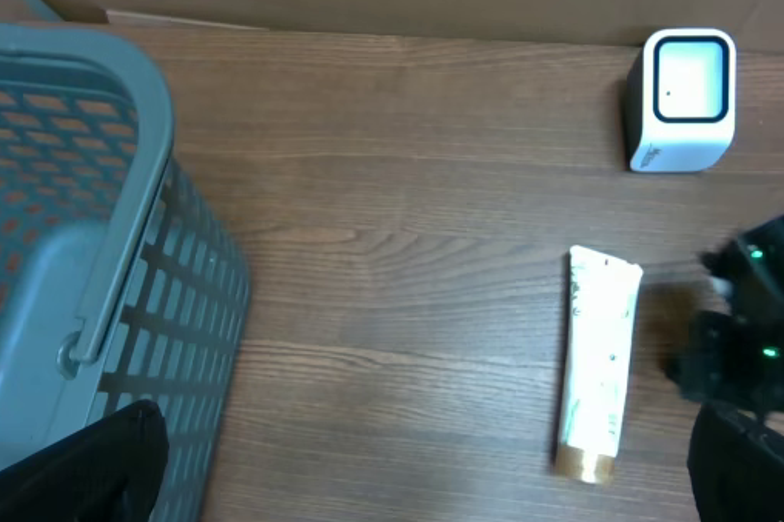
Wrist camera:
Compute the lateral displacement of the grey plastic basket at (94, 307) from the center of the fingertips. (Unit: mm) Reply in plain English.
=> The left-right offset of the grey plastic basket at (94, 307) with respect to the end effector is 152 millimetres left.
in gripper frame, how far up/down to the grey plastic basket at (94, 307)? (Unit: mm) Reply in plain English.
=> The up/down offset of the grey plastic basket at (94, 307) from the tool axis, in the end effector's frame, is 53 millimetres down.
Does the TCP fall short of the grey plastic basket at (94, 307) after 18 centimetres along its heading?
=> No.
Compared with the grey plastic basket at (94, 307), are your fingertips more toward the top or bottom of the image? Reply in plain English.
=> The fingertips are nearer the bottom of the image than the grey plastic basket at (94, 307).
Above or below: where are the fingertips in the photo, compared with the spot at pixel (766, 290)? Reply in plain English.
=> In the photo, the fingertips are below the spot at pixel (766, 290).
